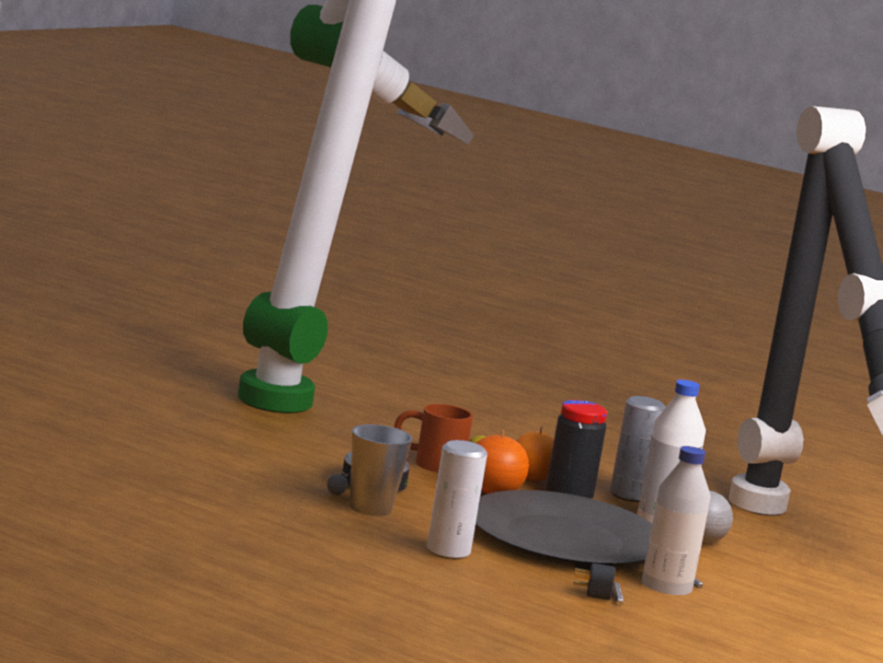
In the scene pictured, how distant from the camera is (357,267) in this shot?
13.193 feet

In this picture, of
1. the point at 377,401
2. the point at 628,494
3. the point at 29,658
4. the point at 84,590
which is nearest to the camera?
the point at 29,658

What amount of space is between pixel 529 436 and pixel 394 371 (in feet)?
1.587

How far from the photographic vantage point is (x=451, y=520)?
2.595 metres

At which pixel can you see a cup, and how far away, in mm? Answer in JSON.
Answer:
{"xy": [377, 468], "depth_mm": 2694}

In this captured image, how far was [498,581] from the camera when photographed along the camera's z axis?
2564 millimetres

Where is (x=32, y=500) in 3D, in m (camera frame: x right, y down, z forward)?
(-0.480, 0.198, 2.585)

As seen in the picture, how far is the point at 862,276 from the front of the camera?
2.839 meters

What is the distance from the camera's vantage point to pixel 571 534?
108.42 inches

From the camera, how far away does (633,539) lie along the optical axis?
9.053 ft

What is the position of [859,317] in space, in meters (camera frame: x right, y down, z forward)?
(0.539, -0.018, 2.837)

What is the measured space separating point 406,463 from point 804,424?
0.871m

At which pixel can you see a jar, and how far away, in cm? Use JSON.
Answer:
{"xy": [577, 448], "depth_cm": 286.5}

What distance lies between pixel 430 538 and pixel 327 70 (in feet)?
12.990

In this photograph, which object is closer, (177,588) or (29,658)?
(29,658)

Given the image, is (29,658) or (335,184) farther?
(335,184)

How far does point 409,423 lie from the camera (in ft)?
10.251

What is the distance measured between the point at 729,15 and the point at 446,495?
361.6 cm

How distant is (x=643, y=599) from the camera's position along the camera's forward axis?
101.58 inches
